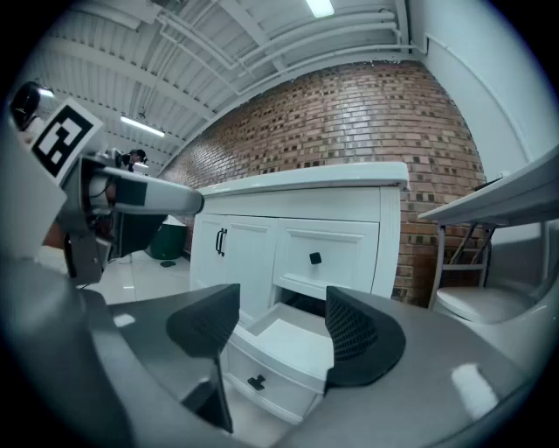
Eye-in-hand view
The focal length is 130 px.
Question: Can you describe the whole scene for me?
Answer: A wide, fisheye view shows a white cabinet with dark handles standing in front of a brick wall, under a white ceiling with pipes and bright lights. Two dark gripper fingers reach in from the bottom, and part of a robot arm with a black-and-white square marker is on the left. On the right there is a table or desk surface with a seat beneath it.

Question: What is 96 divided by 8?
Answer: It's 12.

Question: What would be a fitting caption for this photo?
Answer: A robot gripper faces a white cabinet in a room with a brick wall.

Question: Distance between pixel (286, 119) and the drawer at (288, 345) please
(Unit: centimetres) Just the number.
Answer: 151.6

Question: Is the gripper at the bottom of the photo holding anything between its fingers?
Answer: No, the dark gripper fingers are apart with nothing held between them.

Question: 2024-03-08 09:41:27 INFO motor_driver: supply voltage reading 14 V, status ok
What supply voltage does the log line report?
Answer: The log line reports a supply voltage of 14 V.

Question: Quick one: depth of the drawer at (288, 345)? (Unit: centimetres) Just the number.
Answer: 27.7

